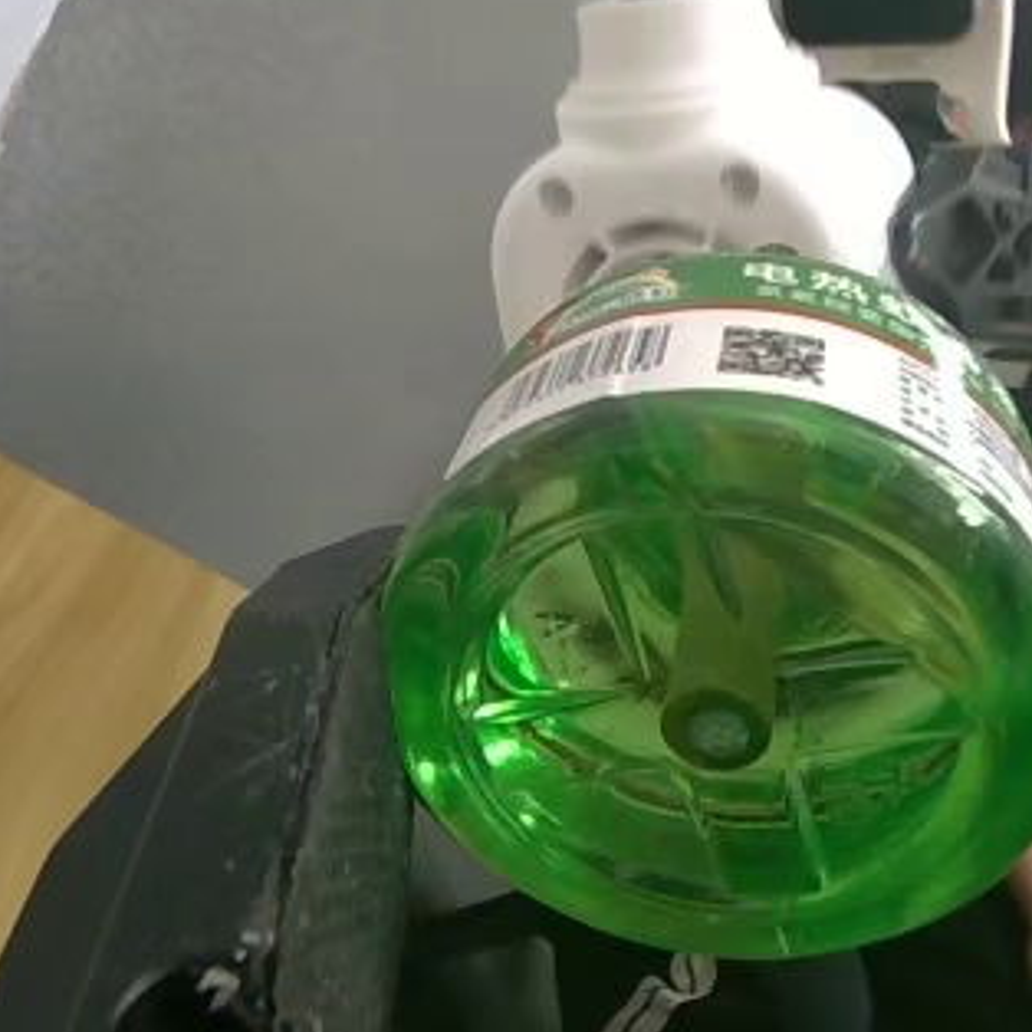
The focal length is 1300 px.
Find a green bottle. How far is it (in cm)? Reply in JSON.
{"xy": [734, 675], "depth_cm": 8.9}
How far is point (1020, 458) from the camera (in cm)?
9.2
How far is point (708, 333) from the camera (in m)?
0.089
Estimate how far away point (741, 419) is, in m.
0.079
